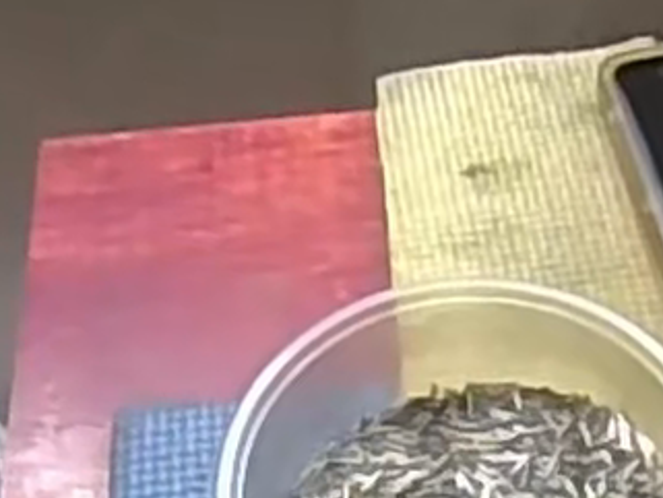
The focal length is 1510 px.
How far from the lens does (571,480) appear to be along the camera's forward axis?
36.2 cm

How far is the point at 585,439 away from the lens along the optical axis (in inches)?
14.63

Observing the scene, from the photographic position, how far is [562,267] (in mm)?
444

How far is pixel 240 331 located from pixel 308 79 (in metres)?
0.284

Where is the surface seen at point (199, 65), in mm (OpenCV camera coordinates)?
(-61, -85, 712)

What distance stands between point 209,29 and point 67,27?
72 mm

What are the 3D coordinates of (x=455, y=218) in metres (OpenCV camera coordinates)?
(0.038, -0.009, 0.462)

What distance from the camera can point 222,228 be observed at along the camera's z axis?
0.486 meters

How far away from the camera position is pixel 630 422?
36.9 cm

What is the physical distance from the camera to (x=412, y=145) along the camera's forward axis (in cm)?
48.4

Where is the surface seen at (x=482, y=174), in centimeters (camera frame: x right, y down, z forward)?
(4.7, -2.3, 47.4)

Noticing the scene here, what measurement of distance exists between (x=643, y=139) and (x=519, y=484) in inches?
5.49

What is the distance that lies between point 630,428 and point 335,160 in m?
0.169

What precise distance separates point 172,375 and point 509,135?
0.132 meters

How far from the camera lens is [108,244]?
48.4 centimetres

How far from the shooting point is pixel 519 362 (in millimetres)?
395

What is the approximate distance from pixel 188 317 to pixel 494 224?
9.7cm

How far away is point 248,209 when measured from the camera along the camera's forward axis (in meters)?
0.490
